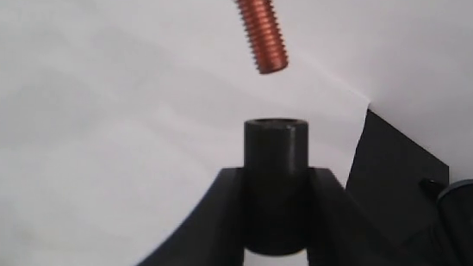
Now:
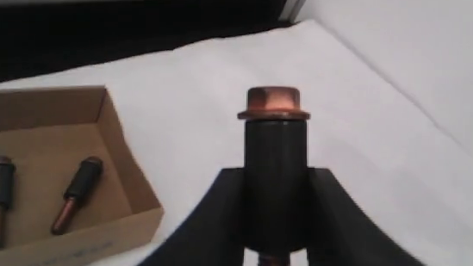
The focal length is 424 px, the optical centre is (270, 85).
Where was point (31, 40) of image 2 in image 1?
out of view
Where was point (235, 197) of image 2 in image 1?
on the gripper
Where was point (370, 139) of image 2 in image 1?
[180, 31]
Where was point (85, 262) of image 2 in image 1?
out of view
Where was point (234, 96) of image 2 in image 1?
[9, 1]
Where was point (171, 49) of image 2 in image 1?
out of view
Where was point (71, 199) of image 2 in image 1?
out of view
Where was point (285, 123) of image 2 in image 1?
moved
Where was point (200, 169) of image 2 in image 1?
out of view
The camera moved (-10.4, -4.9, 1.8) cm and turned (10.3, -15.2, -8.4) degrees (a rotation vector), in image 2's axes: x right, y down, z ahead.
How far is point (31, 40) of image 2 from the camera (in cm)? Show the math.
Match in image 1: out of view, so can't triangulate
Depth by eye: about 47.7 cm
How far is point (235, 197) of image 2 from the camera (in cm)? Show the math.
Match in image 1: it moves with the camera, so can't triangulate
Depth by eye: about 9.7 cm
